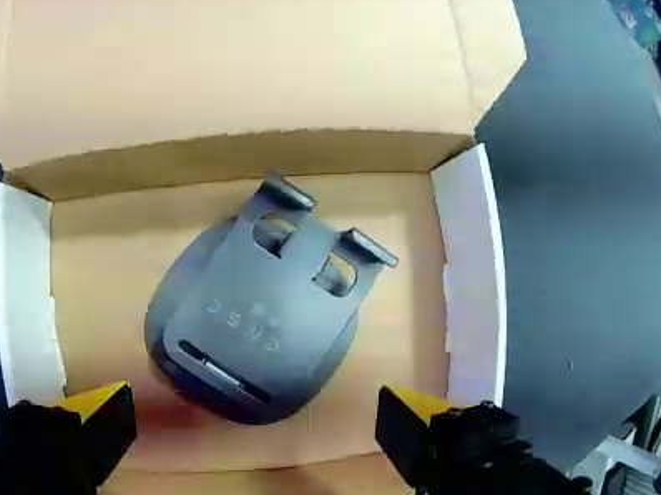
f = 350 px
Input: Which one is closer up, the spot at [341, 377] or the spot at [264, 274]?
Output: the spot at [264, 274]
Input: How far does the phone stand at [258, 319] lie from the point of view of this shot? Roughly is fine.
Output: 5 in
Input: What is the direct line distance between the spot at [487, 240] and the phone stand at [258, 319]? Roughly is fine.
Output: 4 in
